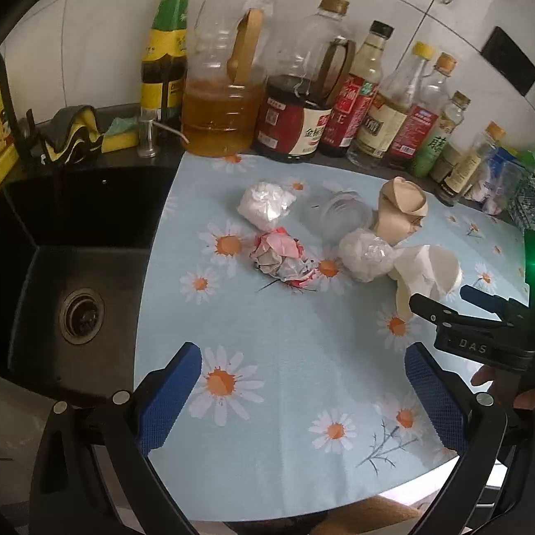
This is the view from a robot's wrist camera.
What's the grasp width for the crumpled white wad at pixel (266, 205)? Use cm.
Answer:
Approx. 4.8 cm
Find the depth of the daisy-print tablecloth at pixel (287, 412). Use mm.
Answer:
Approx. 184 mm
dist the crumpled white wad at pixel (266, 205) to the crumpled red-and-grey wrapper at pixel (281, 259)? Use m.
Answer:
Approx. 0.067 m
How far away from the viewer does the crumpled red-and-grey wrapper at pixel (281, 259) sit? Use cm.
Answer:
Approx. 21.5 cm
